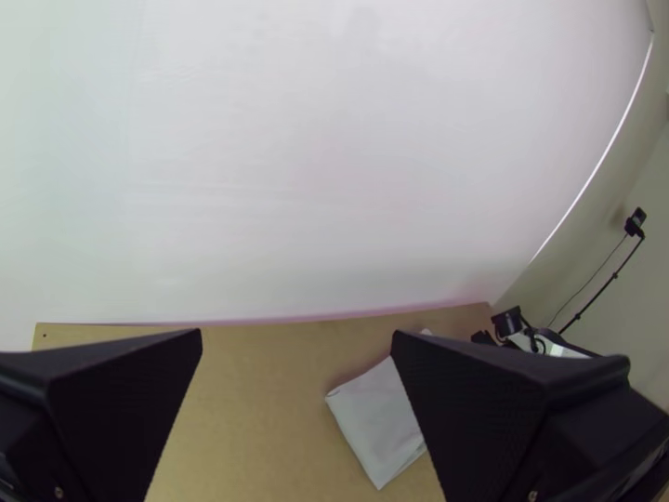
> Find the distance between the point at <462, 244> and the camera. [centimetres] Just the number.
72.8
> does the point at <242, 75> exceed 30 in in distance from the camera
No
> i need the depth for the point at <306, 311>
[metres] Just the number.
0.661
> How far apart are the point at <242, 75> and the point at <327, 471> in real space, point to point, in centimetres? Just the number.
57.2
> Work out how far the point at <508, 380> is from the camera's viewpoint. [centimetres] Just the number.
5.3
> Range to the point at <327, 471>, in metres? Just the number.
0.433
